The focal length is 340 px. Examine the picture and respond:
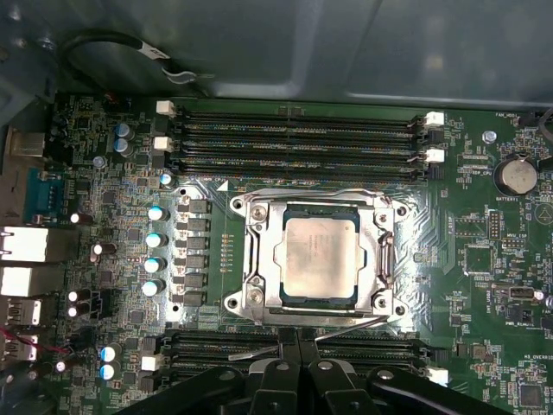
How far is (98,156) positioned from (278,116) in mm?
106

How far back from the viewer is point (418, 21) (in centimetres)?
13.0

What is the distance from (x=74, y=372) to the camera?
0.620ft

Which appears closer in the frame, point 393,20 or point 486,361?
point 393,20

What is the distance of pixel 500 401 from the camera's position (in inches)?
7.42

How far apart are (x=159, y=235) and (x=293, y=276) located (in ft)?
0.252

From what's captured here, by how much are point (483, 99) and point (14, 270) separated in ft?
0.869

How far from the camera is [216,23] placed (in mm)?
142

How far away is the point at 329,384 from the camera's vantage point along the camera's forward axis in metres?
0.101

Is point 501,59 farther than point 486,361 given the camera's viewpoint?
No

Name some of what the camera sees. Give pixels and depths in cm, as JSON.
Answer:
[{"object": "cpu cover", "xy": [256, 257], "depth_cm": 19.0}]

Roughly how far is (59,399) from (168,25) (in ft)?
0.663

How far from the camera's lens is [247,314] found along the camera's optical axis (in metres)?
0.190

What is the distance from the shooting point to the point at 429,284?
7.63 inches

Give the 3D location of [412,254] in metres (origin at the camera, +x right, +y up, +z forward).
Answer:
(0.079, -0.025, 0.195)

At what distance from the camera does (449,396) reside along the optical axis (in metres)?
0.092

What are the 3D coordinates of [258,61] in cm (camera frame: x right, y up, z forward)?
(-0.8, 7.4, 17.0)

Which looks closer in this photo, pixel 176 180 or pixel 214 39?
pixel 214 39
